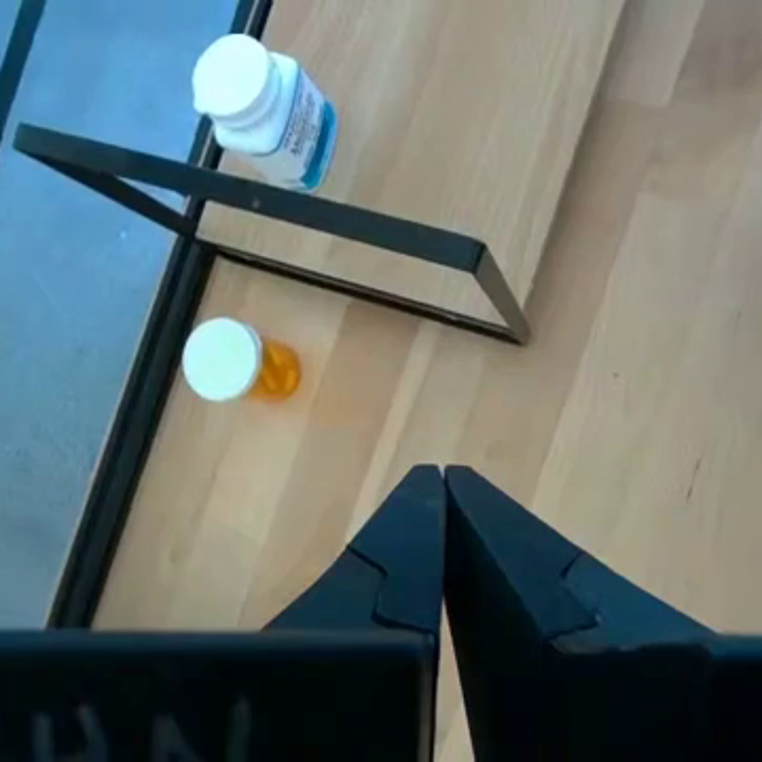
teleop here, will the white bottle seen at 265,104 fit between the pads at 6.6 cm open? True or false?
True
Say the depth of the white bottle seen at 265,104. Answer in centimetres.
31.0
